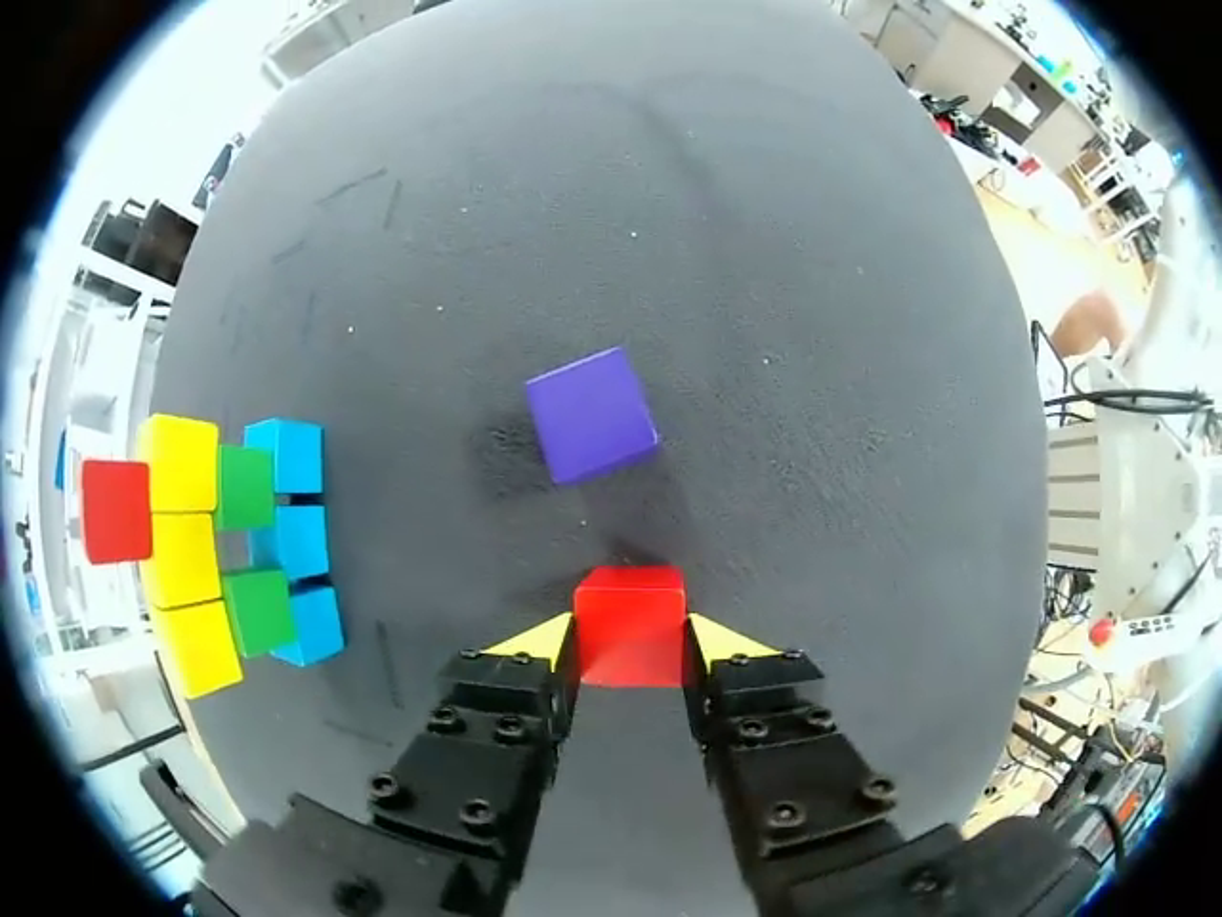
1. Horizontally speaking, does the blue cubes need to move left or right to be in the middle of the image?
Right.
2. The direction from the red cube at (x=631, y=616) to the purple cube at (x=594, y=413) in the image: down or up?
Up.
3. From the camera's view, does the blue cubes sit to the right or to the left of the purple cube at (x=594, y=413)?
Left.
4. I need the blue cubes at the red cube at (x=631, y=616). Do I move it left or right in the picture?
Right.
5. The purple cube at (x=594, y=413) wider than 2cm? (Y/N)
Y.
